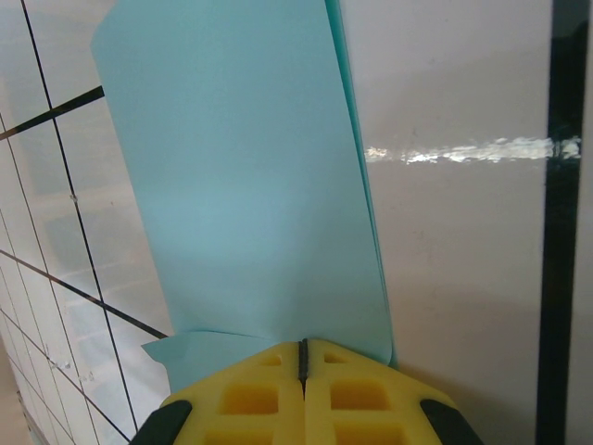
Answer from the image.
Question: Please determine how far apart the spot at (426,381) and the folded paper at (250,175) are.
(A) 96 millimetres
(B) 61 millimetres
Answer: B

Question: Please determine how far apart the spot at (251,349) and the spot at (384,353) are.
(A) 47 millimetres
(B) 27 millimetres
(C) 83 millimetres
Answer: A

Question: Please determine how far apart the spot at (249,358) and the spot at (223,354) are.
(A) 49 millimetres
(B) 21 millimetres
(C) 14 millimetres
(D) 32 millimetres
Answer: A

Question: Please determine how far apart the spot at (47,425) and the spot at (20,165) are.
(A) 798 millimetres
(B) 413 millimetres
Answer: B

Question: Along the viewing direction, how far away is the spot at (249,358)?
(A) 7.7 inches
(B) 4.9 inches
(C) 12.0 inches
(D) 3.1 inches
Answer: D

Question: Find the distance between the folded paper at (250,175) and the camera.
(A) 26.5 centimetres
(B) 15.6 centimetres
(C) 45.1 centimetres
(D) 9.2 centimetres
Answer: D

